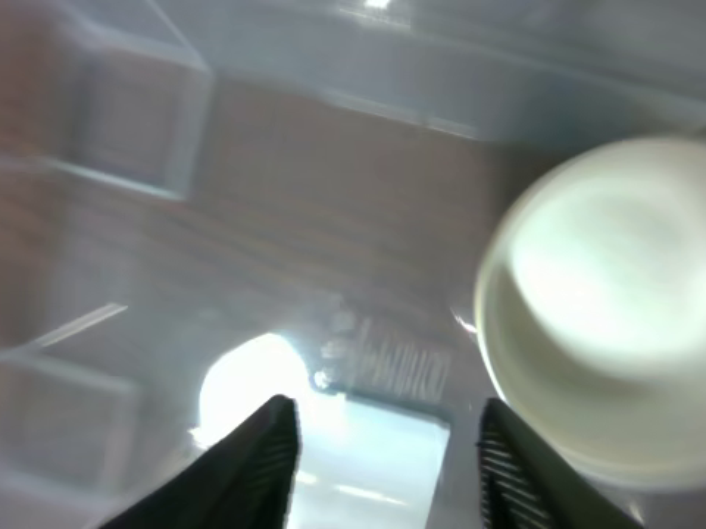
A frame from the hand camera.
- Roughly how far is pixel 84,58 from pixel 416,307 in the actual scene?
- About 0.216 metres
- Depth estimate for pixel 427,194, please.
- About 0.236 metres
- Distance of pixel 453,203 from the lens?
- About 0.234 metres
